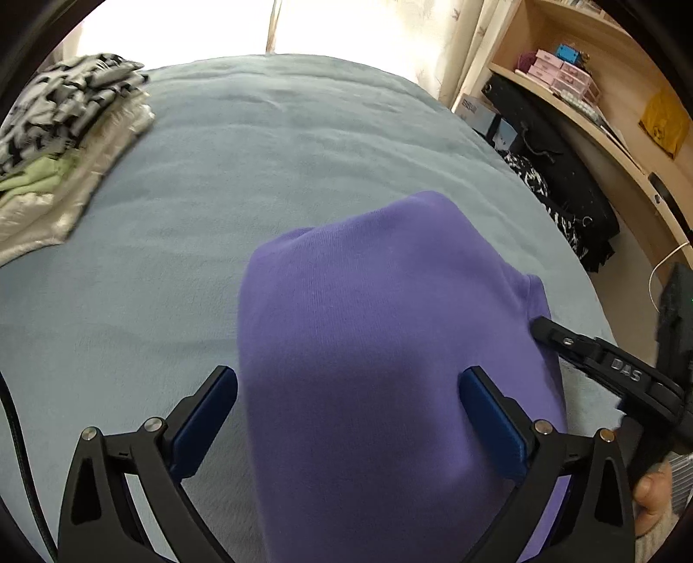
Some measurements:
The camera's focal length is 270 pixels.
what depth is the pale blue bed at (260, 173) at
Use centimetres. 26.3 centimetres
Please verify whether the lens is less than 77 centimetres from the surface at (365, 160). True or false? True
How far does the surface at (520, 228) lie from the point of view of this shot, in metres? 0.342 metres
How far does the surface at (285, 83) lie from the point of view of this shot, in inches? 17.4 inches
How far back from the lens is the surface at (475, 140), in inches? 20.5 inches
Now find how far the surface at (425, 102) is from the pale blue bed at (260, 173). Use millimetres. 629 millimetres
